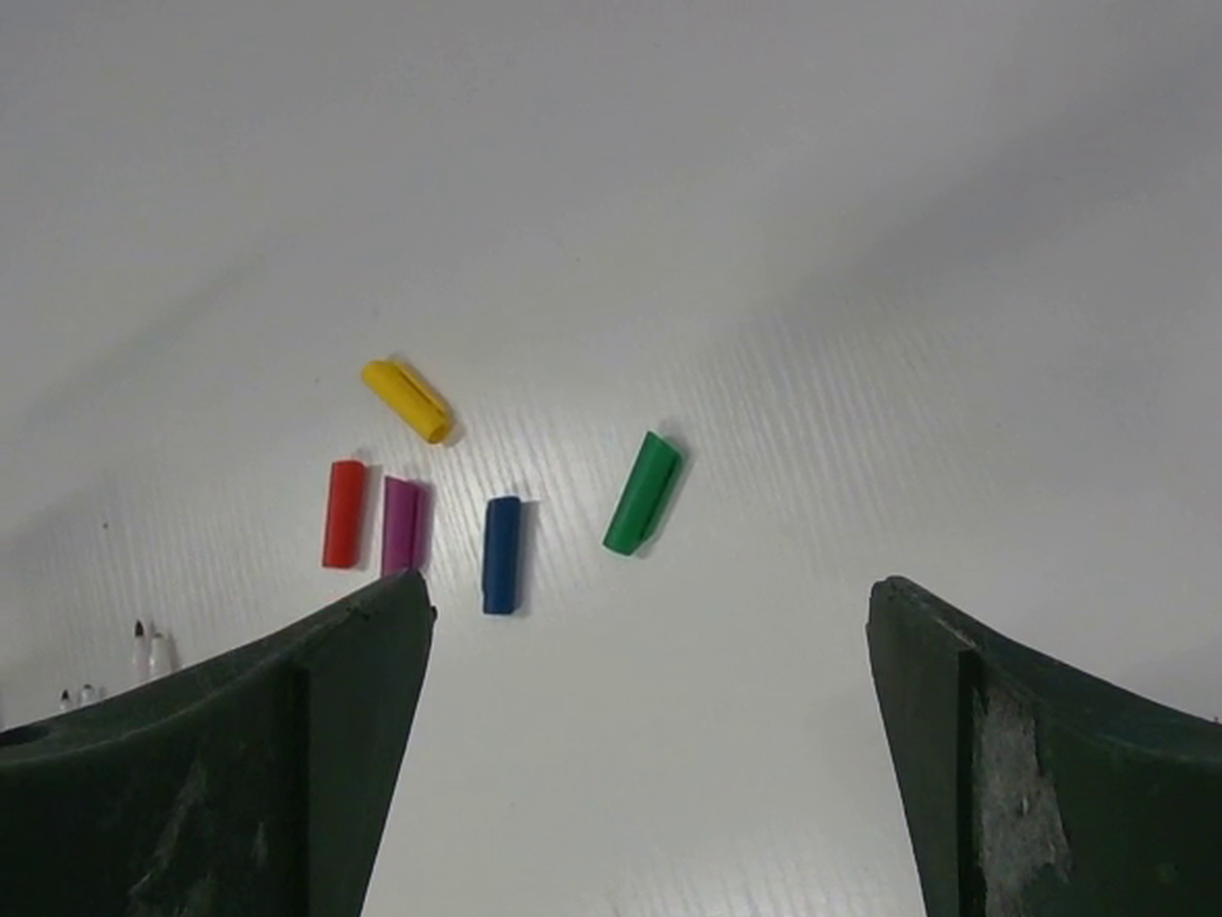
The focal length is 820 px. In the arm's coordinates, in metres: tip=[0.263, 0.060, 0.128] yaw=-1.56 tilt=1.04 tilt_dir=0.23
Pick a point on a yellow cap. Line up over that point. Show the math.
Yellow cap: at (395, 382)
Where the gripper would land: (798, 586)
Gap right in the picture ≈ -0.150 m
Gap up in the picture ≈ 0.076 m
Picture right, in the arm's axes = (cos(yaw), sin(yaw)) = (cos(-1.56), sin(-1.56)) = (0.011, -1.000)
Picture up, in the arm's axes = (-sin(yaw), cos(yaw)) = (1.000, 0.011)
Move = gap right × picture right + gap up × picture up = -0.150 × (0.011, -1.000) + 0.076 × (1.000, 0.011) = (0.074, 0.151) m
Target = tip + move = (0.263, 0.060) + (0.074, 0.151) = (0.337, 0.211) m
Distance to move = √(0.074² + 0.151²) = 0.168 m
Lined up to begin with (within 0.02 m)? 0.168 ≥ 0.02, so no
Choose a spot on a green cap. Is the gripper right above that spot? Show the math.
Green cap: at (644, 503)
Where the gripper would land: (798, 586)
Gap right in the picture ≈ -0.050 m
Gap up in the picture ≈ 0.028 m
Picture right, in the arm's axes = (cos(yaw), sin(yaw)) = (cos(-1.56), sin(-1.56)) = (0.011, -1.000)
Picture up, in the arm's axes = (-sin(yaw), cos(yaw)) = (1.000, 0.011)
Move = gap right × picture right + gap up × picture up = -0.050 × (0.011, -1.000) + 0.028 × (1.000, 0.011) = (0.027, 0.050) m
Target = tip + move = (0.263, 0.060) + (0.027, 0.050) = (0.290, 0.110) m
Distance to move = √(0.027² + 0.050²) = 0.057 m
Lined up (within 0.02 m)? 0.057 ≥ 0.02, so no
